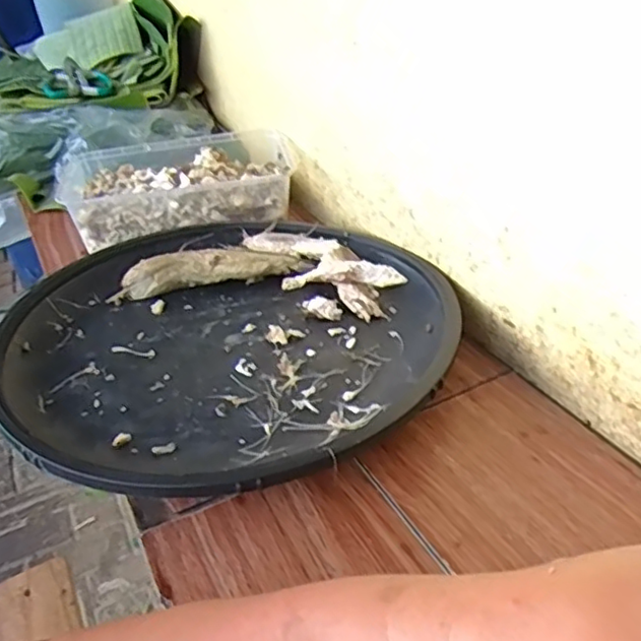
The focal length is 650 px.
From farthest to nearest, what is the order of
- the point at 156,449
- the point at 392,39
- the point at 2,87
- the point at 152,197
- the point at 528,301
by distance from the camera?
the point at 2,87 → the point at 152,197 → the point at 392,39 → the point at 528,301 → the point at 156,449

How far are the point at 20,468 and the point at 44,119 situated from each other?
925 millimetres

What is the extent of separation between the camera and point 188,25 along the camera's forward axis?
0.933m

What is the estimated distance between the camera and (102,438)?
0.446 meters

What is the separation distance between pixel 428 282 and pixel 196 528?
0.941ft

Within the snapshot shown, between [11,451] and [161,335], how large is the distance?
47.78 inches

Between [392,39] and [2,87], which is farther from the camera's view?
[2,87]

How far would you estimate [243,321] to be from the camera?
56.8 cm

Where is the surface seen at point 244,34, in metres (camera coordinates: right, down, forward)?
(-0.098, -0.369, 0.832)

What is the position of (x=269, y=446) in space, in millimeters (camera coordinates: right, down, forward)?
(-34, 84, 430)

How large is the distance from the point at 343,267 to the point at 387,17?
210 mm

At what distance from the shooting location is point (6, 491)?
1.448 metres

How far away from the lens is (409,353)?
0.511 m

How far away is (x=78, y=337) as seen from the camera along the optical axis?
55.3 cm

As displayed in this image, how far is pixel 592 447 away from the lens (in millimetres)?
448

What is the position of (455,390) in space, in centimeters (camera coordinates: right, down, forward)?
(10.5, 5.5, 50.4)

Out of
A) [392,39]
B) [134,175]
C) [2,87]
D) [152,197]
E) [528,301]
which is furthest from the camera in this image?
[2,87]

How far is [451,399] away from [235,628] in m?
0.287

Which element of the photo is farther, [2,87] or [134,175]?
[2,87]

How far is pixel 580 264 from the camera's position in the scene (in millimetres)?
437

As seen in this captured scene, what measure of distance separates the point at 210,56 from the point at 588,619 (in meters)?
0.932

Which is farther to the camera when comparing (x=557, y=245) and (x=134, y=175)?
(x=134, y=175)

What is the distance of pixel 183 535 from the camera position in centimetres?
40.4
